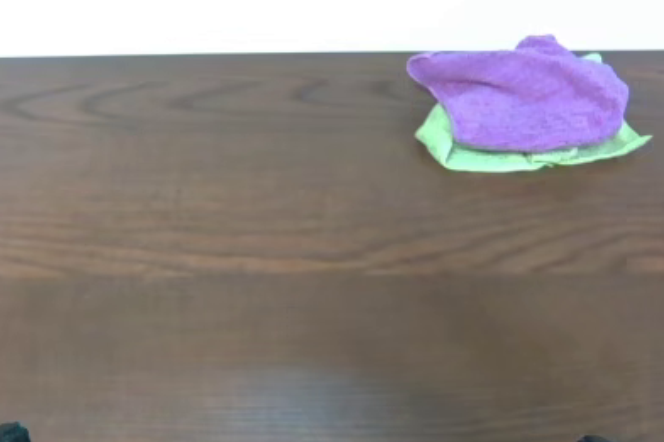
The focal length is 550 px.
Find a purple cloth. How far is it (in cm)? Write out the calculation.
Pixel: (532, 100)
Edge pixels: (445, 106), (622, 82)
Size in pixels = sqrt((622 - 445)**2 + (106 - 82)**2) = 179 px
Actual size ~ 17.0 cm
Distance = focal length * actual size / size in pixels = 550 * 17.0 / 179 = 52.2 cm
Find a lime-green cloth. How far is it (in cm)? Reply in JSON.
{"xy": [461, 158], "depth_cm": 54.1}
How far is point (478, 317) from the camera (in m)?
0.435
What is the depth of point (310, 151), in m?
0.558
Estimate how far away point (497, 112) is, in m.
0.536
